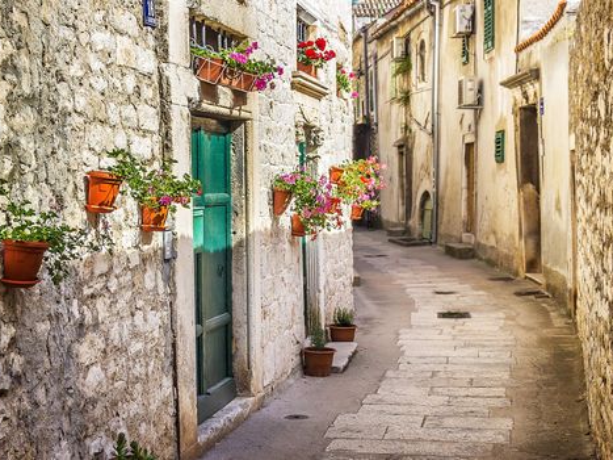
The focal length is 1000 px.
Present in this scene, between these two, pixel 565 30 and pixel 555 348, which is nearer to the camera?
pixel 555 348

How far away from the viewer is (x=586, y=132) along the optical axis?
8.01m

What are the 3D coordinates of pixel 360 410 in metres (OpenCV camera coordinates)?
(0.45, 1.50, 8.31)

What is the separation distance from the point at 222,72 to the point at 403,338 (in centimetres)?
557

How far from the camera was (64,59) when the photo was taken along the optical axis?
4.87 m

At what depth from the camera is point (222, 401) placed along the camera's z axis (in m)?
7.66

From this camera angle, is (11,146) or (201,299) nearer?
(11,146)

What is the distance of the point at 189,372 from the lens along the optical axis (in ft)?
21.7

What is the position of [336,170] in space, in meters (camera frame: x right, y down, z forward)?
(0.32, -0.63, 10.54)

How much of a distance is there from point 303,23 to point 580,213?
132 inches

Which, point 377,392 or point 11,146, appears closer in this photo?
point 11,146

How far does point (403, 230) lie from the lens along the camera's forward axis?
26664 millimetres

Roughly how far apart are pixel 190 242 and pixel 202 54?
4.20 feet

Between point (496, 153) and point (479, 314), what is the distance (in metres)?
5.51

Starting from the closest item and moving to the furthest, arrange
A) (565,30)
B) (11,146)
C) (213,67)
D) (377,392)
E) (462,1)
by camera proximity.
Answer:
(11,146) → (213,67) → (377,392) → (565,30) → (462,1)

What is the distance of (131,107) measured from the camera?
228 inches

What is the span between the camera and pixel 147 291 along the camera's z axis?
6.01 meters

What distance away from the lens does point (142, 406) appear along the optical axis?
232 inches

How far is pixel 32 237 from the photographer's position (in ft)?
13.5

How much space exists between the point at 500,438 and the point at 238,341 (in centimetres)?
214

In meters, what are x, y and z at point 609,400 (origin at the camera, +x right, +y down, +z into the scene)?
(1.70, 0.95, 5.64)

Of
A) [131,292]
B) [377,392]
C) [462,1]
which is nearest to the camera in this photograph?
[131,292]

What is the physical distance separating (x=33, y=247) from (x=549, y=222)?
11505 mm
